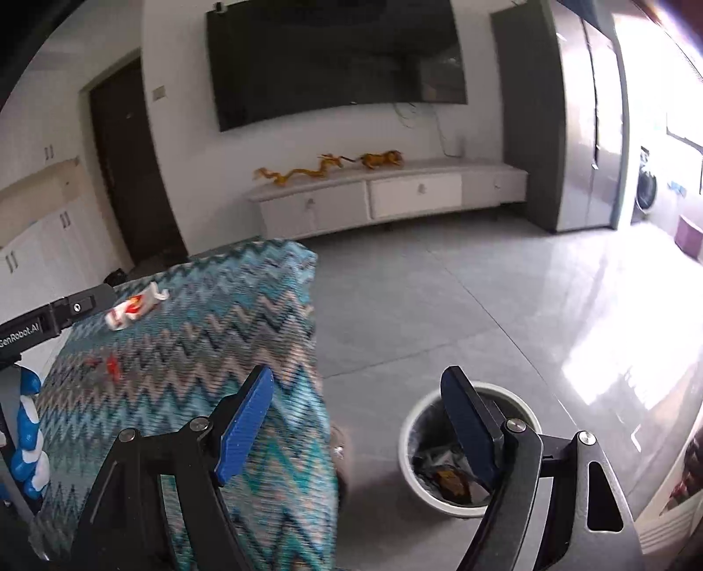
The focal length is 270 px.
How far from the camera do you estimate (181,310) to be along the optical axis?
1.261 feet

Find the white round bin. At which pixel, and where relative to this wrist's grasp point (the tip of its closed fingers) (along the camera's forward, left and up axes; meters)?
[411,443], offset (0.267, -0.089, -0.201)

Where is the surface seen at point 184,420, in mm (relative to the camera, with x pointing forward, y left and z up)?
(219, 177, -126)

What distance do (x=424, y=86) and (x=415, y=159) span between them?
523mm

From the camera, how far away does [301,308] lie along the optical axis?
370mm

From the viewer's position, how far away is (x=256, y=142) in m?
1.330

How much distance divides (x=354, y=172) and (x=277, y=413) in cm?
141.1

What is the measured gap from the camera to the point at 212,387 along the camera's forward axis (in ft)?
0.833

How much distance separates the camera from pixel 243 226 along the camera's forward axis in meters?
1.616

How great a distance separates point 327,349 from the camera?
2.985 ft

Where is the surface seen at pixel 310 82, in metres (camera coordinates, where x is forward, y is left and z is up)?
(1.160, 0.260, 1.226)

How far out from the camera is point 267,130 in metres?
1.302

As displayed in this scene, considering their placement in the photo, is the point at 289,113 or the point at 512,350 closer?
the point at 512,350

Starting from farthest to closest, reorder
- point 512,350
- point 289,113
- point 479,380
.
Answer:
1. point 289,113
2. point 512,350
3. point 479,380

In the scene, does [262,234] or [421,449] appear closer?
[421,449]

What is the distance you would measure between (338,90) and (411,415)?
63.98 inches

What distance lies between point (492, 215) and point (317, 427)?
6.503 feet

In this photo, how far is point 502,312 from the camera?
953mm
